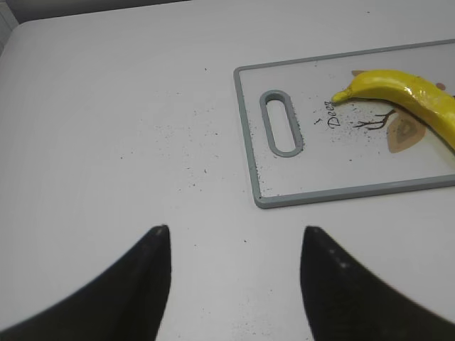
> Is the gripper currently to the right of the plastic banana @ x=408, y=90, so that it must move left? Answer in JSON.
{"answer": false}
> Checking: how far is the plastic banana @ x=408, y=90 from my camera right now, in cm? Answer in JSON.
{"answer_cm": 40.9}
